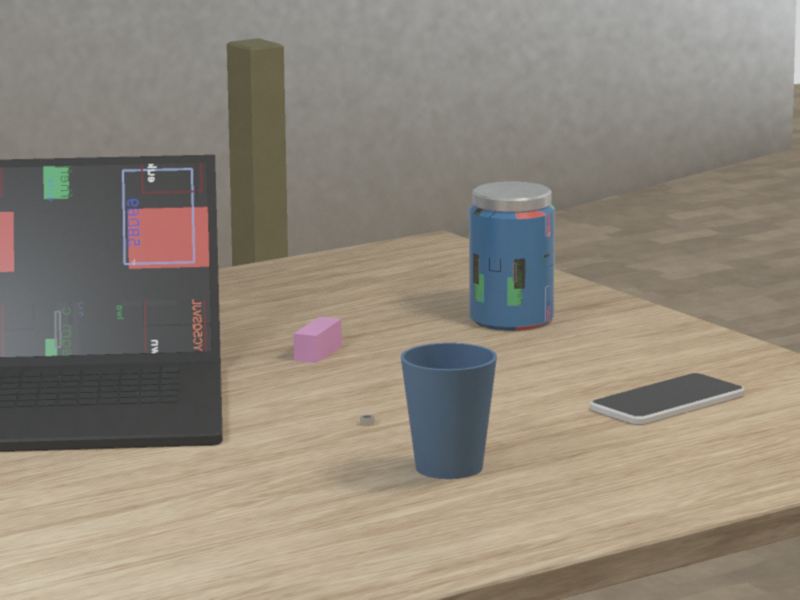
Could you tell me how far apart the phone near 667,398 and the cup near 449,406 really are? No need to be exact. Don't use digits.
Thirty centimetres.
Range to the block near 317,339? No need to be exact. Don't use digits.
Two hundred seventy-three centimetres.
What depth does the camera see the spot at pixel 63,247 at? No need to be exact. Don't use digits.
Two hundred seventy-two centimetres.
is the cup near 449,406 further away than 130 centimetres from cam
Yes.
